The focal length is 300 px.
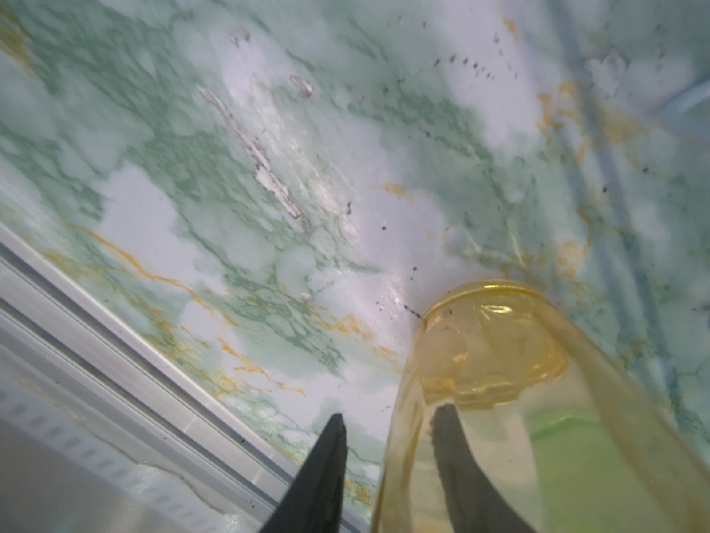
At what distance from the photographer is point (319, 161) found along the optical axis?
0.098m

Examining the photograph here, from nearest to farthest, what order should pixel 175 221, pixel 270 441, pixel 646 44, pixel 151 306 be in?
pixel 646 44 → pixel 175 221 → pixel 151 306 → pixel 270 441

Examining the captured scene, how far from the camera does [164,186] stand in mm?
113

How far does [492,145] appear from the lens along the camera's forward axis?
0.277 feet

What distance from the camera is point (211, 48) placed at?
0.089m

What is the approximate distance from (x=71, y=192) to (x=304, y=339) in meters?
0.099

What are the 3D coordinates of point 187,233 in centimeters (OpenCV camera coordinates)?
(-6.2, -1.2, 12.1)

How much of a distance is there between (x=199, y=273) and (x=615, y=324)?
16.5 centimetres

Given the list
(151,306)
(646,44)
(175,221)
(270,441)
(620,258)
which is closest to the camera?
(646,44)

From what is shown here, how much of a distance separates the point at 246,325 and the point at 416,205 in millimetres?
90

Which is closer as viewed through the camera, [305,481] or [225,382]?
[305,481]

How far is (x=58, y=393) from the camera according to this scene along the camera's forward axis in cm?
18.4

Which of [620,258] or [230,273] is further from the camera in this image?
[230,273]

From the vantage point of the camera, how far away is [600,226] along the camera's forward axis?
0.290 ft

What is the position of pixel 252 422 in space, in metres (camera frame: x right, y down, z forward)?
(-0.054, 0.079, 0.173)

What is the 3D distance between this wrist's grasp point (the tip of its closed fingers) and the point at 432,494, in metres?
0.034

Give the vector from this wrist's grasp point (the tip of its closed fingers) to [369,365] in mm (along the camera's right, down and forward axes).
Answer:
(-4, -6, 42)

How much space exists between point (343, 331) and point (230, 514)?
0.608 ft

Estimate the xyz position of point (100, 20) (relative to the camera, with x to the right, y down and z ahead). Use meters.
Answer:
(-0.070, -0.065, 0.092)

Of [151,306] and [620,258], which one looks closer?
[620,258]

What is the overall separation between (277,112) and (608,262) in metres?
0.120

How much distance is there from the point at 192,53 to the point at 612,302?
159mm

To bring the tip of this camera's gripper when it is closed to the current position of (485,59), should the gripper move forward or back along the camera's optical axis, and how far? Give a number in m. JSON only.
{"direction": "back", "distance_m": 0.020}

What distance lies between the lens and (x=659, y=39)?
64mm

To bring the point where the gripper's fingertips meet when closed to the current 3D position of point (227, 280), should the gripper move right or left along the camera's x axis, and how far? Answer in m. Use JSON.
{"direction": "left", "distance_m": 0.062}

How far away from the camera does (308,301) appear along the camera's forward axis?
0.126 m

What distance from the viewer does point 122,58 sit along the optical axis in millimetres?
96
